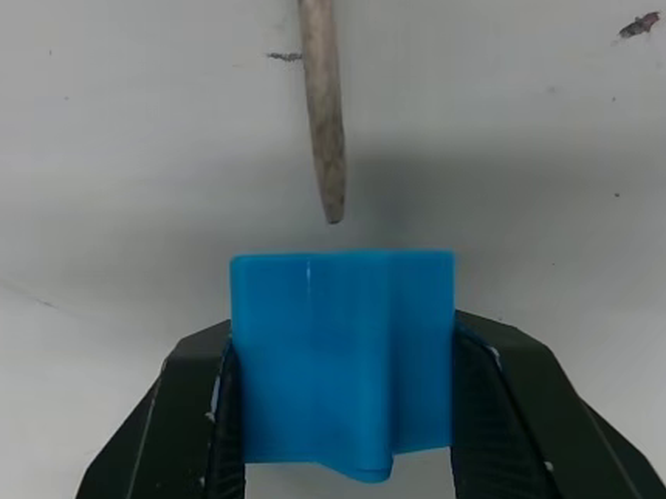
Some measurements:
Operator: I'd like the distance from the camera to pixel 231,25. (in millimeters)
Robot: 104 mm
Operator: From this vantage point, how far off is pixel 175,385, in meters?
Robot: 0.071 m
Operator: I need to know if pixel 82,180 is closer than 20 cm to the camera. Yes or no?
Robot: yes
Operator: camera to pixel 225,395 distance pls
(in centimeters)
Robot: 7.4 cm
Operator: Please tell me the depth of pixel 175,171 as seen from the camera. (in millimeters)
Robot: 103 mm
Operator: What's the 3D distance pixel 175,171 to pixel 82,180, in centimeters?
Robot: 1.6 cm
